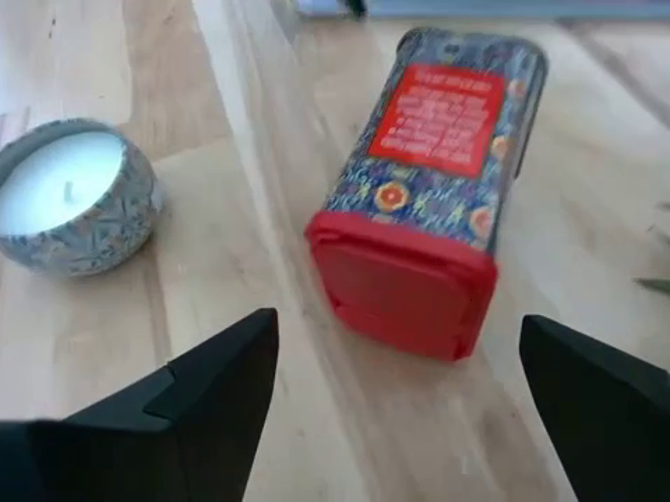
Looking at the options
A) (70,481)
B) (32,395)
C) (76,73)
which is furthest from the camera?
(76,73)

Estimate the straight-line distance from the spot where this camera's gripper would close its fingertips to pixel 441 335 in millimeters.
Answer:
23

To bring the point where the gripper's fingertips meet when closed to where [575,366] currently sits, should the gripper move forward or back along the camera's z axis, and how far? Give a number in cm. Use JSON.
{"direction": "back", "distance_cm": 2.7}

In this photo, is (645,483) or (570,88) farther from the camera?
(570,88)

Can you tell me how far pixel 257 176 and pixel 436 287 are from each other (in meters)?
0.125

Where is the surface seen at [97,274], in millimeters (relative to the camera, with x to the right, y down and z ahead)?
(-98, 10, 191)

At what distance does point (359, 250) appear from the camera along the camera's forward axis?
10.8cm

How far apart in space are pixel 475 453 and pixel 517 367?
1.23 inches

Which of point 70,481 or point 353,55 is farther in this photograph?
point 353,55

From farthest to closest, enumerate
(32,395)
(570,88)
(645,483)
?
(570,88), (32,395), (645,483)

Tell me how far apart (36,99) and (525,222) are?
268 millimetres

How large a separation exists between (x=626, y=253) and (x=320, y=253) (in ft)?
0.393

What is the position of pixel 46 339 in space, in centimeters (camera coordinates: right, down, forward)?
(-11.0, 3.4, 17.8)

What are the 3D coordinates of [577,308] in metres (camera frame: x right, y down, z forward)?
(0.085, 0.020, 0.152)

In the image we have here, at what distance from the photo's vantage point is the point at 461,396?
143 mm

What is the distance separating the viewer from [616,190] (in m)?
0.174

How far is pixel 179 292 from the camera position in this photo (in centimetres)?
18.1

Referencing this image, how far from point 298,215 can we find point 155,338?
0.239ft

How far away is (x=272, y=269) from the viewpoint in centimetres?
18.0

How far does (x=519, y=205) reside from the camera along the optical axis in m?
0.178

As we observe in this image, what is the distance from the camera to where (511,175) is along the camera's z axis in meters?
0.113

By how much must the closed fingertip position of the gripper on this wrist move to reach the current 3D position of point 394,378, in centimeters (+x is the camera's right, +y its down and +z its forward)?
(0.3, 2.4, 4.2)

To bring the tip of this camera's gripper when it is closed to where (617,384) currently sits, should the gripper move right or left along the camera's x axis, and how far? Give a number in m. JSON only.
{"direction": "right", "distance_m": 0.029}

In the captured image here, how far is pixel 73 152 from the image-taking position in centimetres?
18.6

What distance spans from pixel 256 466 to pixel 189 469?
88 millimetres

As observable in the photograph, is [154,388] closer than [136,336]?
Yes

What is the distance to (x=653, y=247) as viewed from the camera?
0.159 m
